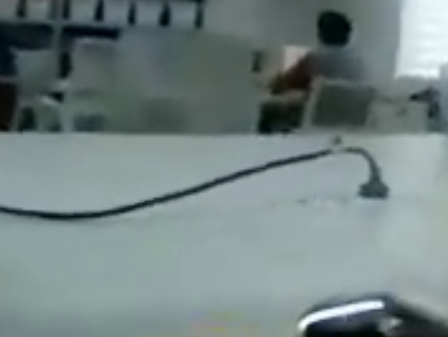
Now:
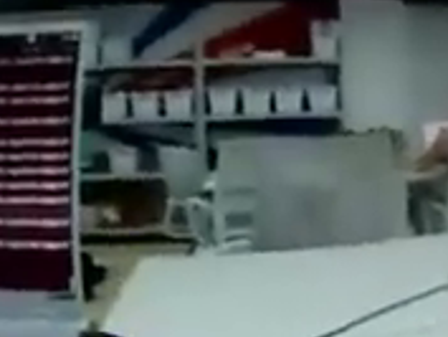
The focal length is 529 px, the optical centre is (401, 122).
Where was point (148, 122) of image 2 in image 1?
[5, 22]
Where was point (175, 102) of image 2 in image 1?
[36, 4]
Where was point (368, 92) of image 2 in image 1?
[230, 12]
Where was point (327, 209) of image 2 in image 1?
[180, 106]
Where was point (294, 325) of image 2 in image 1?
[141, 190]
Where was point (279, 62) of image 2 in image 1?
out of view
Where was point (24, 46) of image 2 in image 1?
out of view
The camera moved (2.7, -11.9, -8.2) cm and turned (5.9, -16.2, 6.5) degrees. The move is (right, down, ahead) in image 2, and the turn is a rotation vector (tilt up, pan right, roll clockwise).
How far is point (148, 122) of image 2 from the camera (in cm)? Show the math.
In image 1: (5, 22)
Lens distortion: too large to triangulate
Depth ≈ 487.2 cm
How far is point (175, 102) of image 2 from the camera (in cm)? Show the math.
In image 1: (36, 4)
Lens distortion: too large to triangulate
Depth ≈ 495.3 cm
